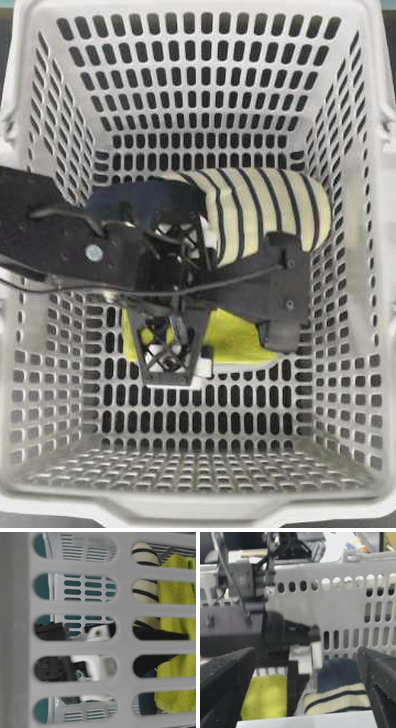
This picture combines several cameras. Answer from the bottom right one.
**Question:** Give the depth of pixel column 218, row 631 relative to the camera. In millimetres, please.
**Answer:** Approximately 304 millimetres.

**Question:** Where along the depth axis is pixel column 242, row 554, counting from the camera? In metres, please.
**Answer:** Looks like 0.326 metres.

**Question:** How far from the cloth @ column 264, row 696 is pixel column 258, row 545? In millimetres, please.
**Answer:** 155 millimetres or so.

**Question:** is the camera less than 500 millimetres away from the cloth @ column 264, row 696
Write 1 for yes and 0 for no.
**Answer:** 1

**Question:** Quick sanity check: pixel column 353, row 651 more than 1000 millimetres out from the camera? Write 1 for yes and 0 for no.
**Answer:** 0

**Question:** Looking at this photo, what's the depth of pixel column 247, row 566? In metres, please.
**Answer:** I'd say 0.319 metres.

